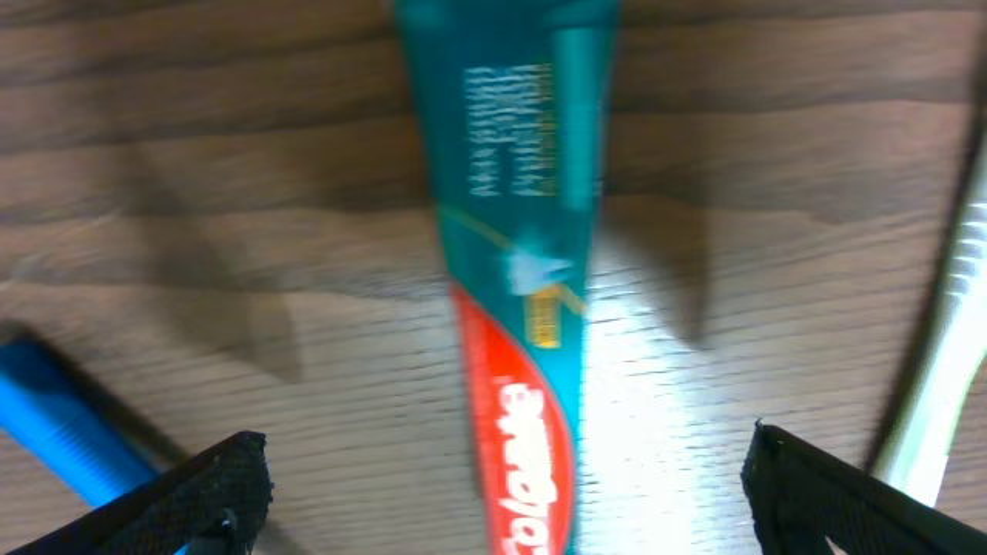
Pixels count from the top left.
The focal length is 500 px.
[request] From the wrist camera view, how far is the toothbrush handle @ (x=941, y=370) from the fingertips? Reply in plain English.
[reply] Around 10.4 cm, I'd say.
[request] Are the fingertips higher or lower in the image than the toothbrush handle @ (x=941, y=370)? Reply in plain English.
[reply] The fingertips are lower in the image.
